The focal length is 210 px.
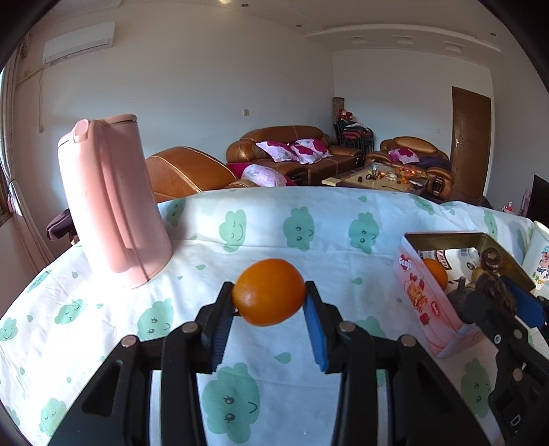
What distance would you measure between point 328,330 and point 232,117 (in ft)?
9.36

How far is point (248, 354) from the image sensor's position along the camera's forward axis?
0.16 meters

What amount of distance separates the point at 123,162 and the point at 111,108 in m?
2.13

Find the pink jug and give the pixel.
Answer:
[110,202]

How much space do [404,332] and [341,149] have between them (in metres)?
3.64

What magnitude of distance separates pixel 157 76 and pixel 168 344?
254.6cm

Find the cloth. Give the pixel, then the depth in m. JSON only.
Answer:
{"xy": [309, 261], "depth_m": 0.263}

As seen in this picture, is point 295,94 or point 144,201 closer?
point 144,201

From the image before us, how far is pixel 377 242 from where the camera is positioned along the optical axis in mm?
270

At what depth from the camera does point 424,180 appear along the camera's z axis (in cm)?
174.7

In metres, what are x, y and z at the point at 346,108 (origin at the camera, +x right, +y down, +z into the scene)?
(1.710, -2.765, 3.763)

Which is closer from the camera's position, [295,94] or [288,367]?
[288,367]

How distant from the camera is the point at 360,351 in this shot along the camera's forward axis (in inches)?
2.38

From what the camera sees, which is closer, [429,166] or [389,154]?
[429,166]

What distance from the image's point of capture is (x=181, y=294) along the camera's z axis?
0.730 ft

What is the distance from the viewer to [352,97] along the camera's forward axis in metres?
3.54

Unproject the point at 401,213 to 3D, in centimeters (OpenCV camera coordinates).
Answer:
(19.6, -3.2, 26.3)

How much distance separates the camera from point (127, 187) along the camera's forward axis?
0.20m

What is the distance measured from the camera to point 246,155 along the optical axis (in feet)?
7.72
